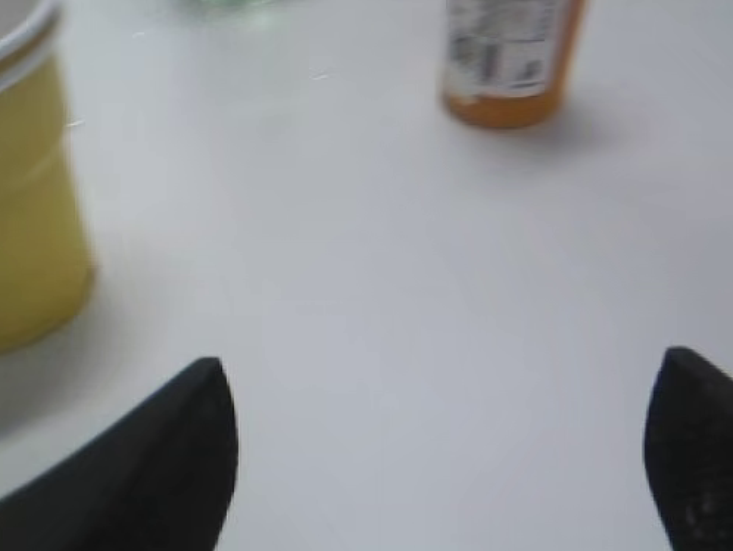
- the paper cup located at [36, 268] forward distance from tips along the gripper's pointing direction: 8.3 centimeters.
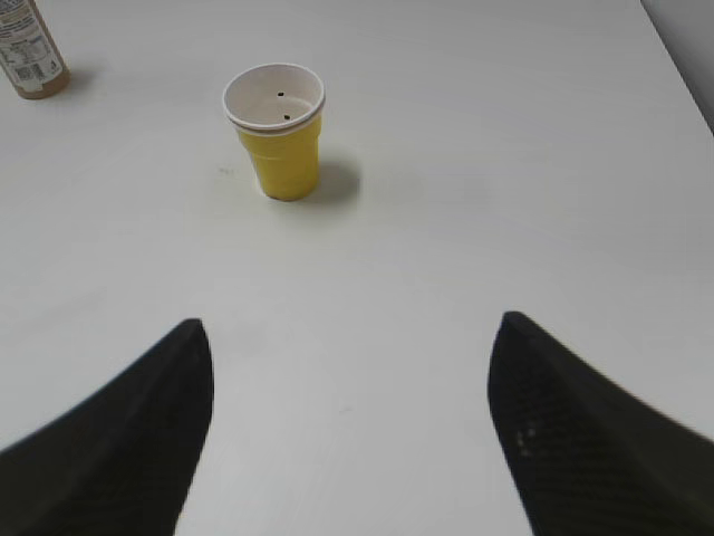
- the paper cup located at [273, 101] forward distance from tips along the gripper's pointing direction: 32.3 centimeters.
